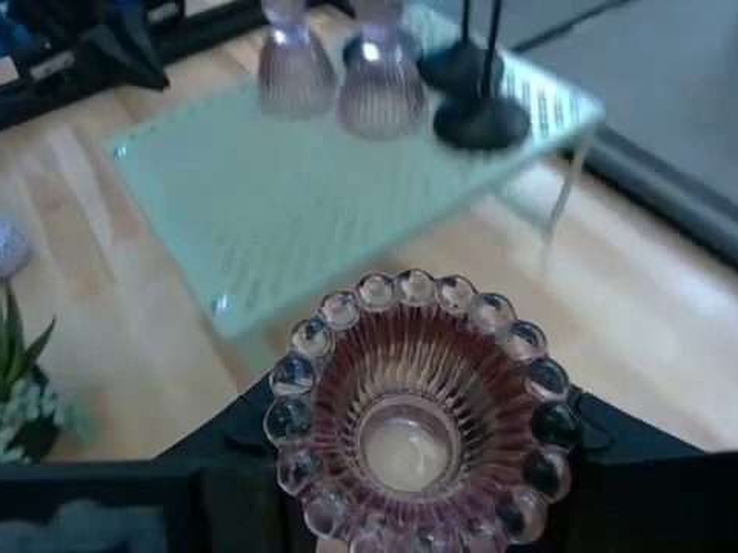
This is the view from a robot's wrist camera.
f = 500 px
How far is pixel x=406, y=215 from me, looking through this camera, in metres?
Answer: 0.318 metres
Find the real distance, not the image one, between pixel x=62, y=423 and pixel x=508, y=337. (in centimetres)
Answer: 37.2 centimetres
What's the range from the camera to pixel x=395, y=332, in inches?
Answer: 3.0 inches
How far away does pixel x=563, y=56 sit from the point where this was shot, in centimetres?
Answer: 213.0 centimetres
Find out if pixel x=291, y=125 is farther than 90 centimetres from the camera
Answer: no
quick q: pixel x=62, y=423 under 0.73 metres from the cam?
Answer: yes
